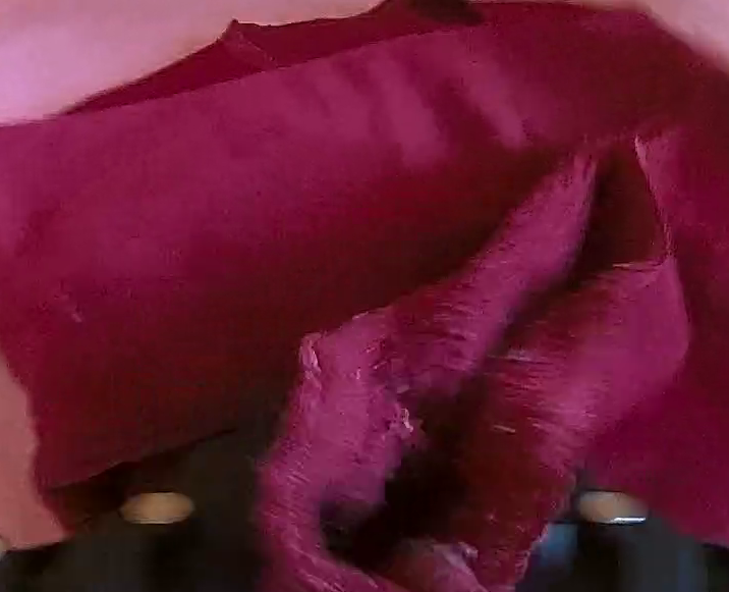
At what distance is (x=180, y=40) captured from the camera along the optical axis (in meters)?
0.348

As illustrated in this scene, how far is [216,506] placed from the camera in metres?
0.081

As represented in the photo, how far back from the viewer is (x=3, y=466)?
0.161 meters

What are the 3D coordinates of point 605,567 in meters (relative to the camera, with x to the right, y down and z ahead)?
(0.030, 0.035, 0.070)

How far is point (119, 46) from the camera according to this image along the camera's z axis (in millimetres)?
338

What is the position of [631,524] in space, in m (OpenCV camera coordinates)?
(0.034, 0.030, 0.072)

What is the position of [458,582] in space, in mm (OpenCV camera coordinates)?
(13, 41, 82)

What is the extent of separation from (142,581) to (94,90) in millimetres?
301

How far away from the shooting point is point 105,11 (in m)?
0.381

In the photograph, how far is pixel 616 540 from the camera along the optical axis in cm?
7.0

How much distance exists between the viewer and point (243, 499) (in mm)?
83

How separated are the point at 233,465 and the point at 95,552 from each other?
26 millimetres

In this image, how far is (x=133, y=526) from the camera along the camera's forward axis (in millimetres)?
73

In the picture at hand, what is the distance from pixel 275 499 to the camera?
83mm
